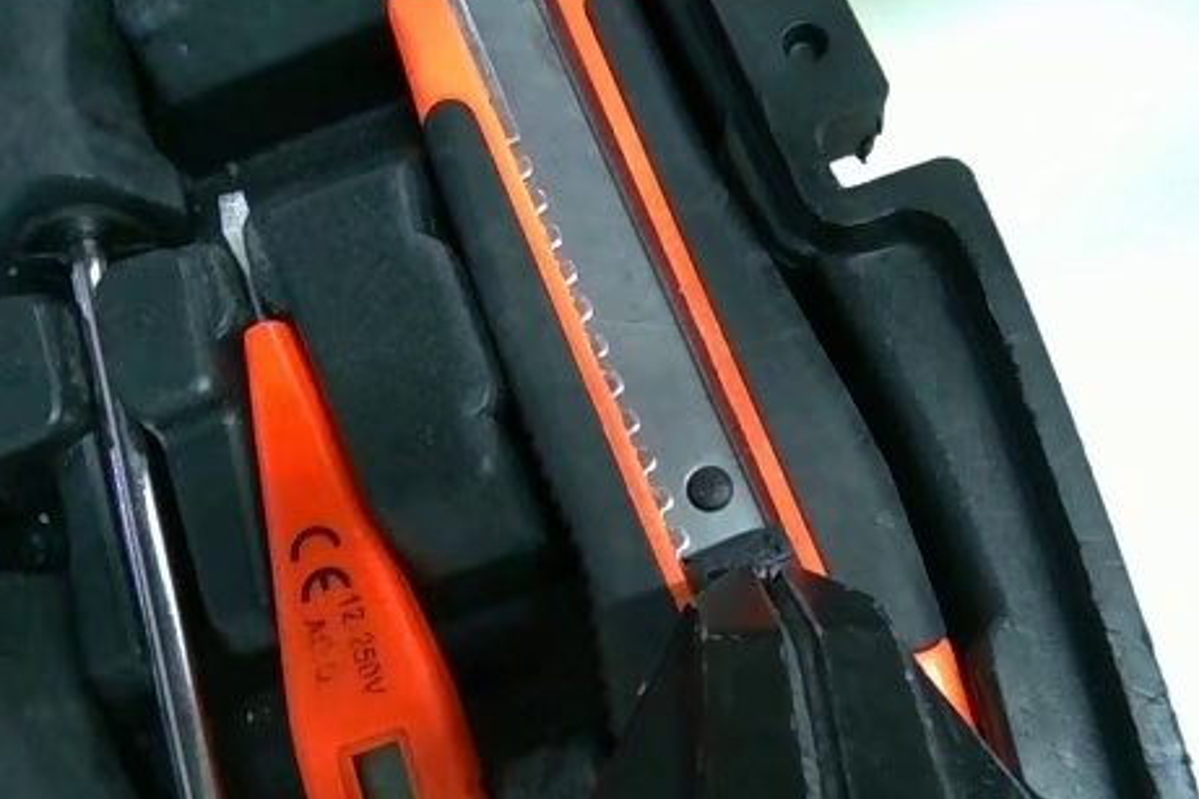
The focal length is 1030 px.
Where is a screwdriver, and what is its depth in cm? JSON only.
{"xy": [383, 743], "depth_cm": 10.5}
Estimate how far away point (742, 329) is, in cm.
10.9
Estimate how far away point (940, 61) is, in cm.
12.6
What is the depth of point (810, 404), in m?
0.107
